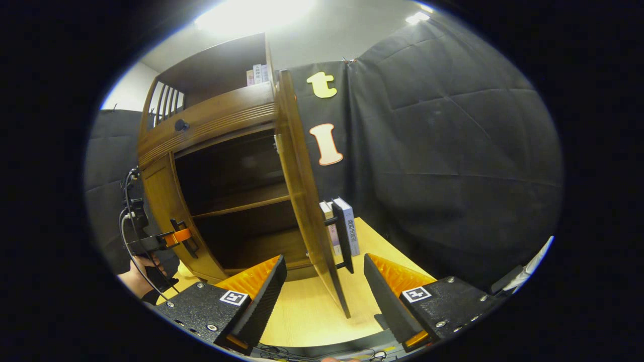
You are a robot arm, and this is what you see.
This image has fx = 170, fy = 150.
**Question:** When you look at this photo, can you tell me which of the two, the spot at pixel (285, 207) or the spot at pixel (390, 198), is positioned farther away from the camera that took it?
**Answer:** the spot at pixel (390, 198)

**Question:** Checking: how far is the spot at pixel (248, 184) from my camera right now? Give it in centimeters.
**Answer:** 71.1 cm

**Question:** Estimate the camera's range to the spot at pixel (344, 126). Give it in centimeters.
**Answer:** 115.0 cm

